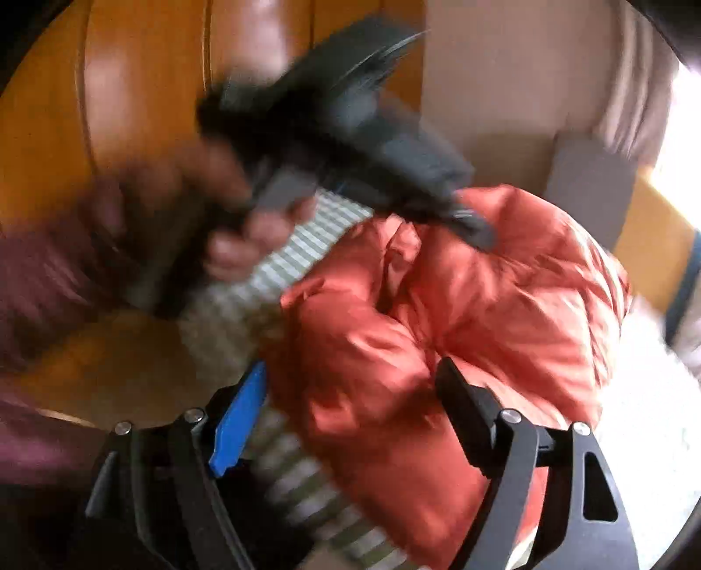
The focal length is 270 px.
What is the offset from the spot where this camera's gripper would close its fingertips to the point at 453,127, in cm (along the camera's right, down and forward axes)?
(57.0, -96.1, 109.8)

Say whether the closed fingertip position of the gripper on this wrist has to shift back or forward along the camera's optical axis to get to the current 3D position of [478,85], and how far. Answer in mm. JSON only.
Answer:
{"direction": "forward", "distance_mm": 854}

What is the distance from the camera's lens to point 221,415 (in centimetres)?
7.8

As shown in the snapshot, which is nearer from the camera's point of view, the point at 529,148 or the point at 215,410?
the point at 215,410

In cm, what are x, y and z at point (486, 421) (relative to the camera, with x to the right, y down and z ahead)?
(4.5, 4.1, 7.5)

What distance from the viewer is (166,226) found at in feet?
0.30

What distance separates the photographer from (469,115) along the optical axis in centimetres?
112.3

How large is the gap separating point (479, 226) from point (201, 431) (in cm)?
17.6

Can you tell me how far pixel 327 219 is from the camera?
1.681 ft

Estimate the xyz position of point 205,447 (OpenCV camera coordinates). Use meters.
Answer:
(-0.046, 0.048, 0.067)

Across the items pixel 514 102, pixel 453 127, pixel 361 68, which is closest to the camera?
pixel 361 68

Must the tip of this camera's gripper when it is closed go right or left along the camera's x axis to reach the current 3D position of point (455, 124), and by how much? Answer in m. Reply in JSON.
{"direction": "right", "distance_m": 0.577}

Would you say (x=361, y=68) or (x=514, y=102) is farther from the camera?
(x=514, y=102)

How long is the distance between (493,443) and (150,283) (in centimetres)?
14.4

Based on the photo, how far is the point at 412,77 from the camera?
1.08m

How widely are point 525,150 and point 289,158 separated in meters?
1.41

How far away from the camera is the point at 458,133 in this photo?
122.4 centimetres

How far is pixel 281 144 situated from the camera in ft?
0.30

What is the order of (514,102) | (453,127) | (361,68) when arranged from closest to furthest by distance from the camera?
(361,68) → (514,102) → (453,127)

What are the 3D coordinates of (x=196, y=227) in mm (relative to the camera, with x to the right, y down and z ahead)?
(-62, -27, 94)

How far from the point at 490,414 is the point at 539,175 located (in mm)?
1396

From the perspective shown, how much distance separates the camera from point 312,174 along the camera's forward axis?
10.1 cm

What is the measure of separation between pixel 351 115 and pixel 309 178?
35 mm

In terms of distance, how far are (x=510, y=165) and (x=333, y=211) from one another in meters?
1.11

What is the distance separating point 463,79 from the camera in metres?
1.02

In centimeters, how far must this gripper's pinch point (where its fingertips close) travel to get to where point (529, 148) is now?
141.1

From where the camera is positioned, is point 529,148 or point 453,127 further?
point 453,127
